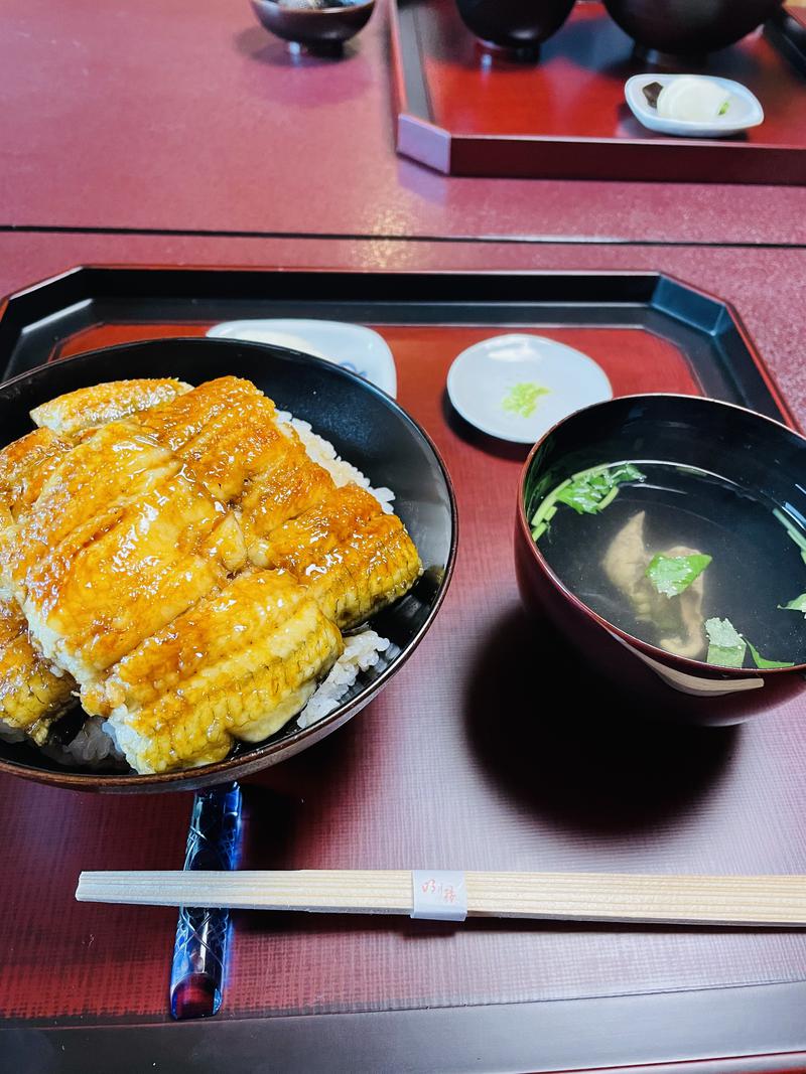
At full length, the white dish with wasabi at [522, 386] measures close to 2.8 inches.
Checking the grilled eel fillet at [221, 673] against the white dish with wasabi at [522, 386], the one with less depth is the grilled eel fillet.
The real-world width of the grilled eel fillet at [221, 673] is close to 1.6 inches.
